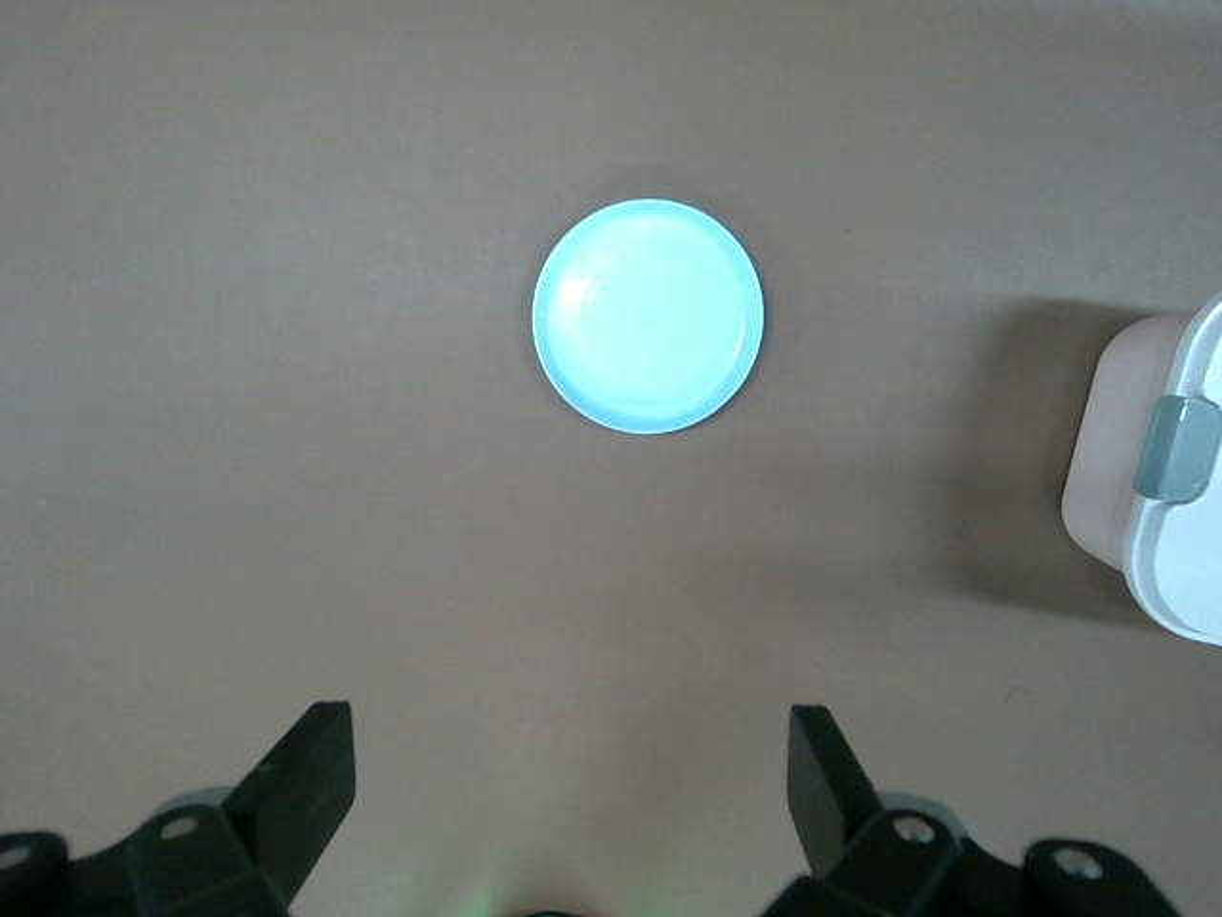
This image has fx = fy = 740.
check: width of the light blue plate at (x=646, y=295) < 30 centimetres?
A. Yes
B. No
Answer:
A
